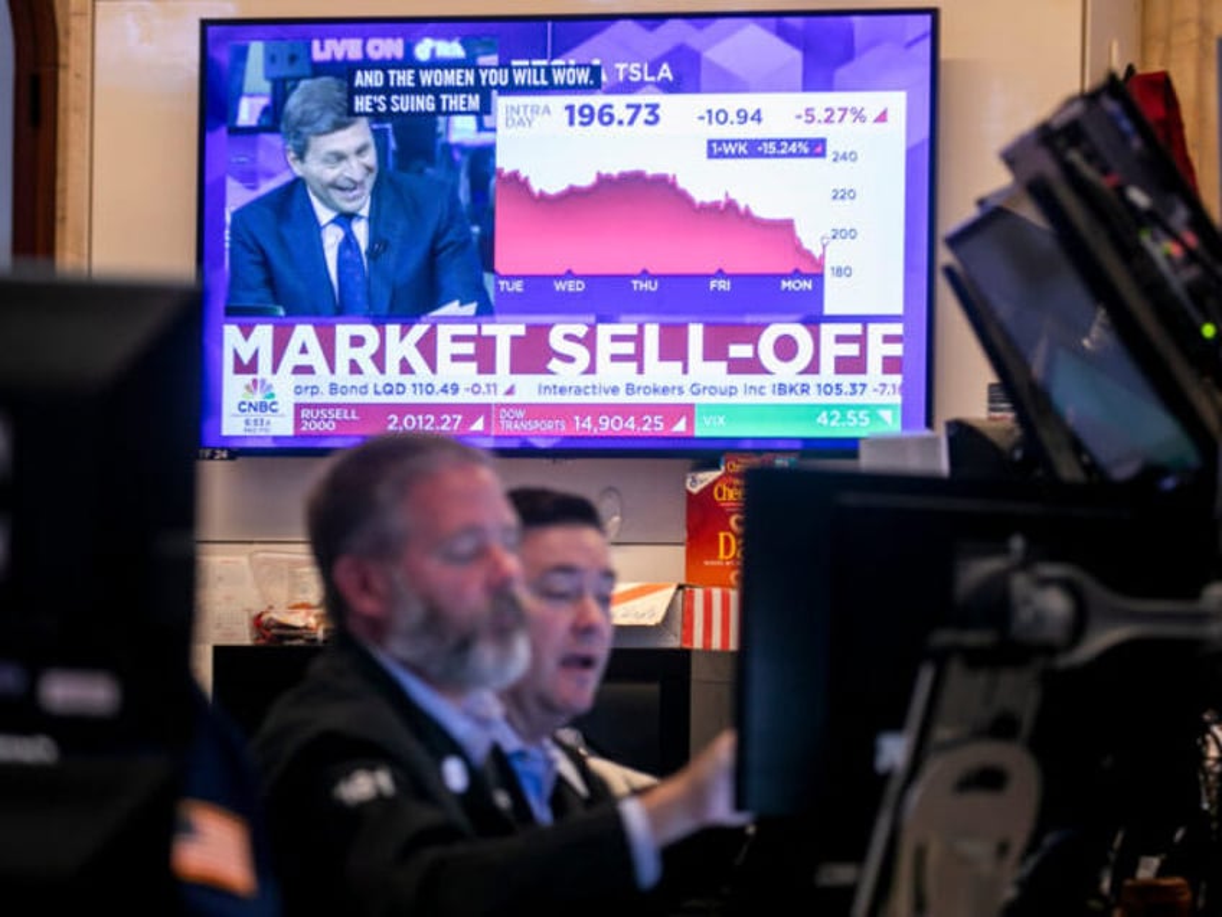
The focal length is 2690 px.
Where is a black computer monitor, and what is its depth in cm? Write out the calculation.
Position in the image: (1067, 356)
Edge pixels: (969, 221), (1165, 486)
Apparent size = √((1165 − 969)² + (486 − 221)²) = 330 px
Physical size ≈ 32.8 cm
Distance = focal length × physical size ÷ apparent size = 2690 × 32.8 ÷ 330 = 267.4 cm
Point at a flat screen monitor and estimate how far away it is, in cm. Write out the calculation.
Position in the image: (574, 232)
Edge pixels: (199, 244), (931, 221)
Apparent size = √((931 − 199)² + (244 − 221)²) = 732 px
Physical size ≈ 126.8 cm
Distance = focal length × physical size ÷ apparent size = 2690 × 126.8 ÷ 732 = 466.0 cm
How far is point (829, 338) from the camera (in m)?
4.621
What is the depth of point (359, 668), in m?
2.628
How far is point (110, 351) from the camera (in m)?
2.231
